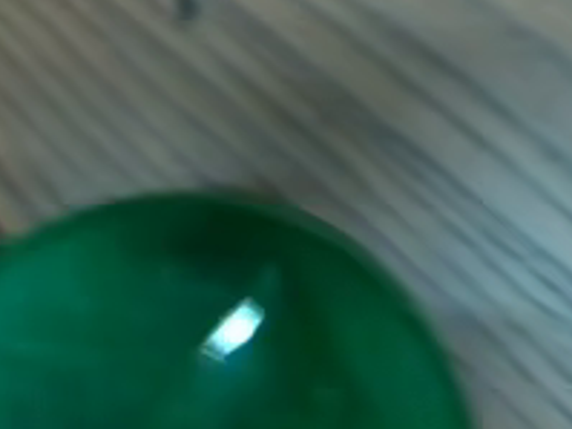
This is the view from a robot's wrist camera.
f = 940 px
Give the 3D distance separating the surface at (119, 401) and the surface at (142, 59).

10.0 cm

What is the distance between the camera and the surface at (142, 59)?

18.5 cm

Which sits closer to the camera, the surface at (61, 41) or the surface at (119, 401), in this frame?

The surface at (119, 401)

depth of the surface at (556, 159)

18.1 cm

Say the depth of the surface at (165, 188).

18.4 cm

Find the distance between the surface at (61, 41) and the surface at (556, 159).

10.1 cm

